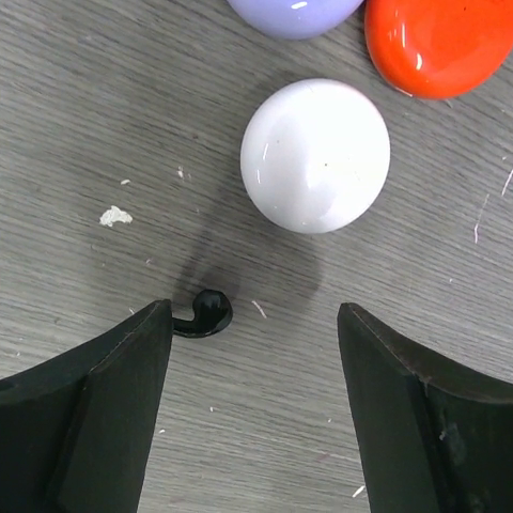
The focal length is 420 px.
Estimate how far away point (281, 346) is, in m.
0.176
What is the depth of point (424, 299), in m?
0.181
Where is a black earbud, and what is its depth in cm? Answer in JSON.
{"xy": [213, 309], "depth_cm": 16.0}
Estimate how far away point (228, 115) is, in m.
0.139
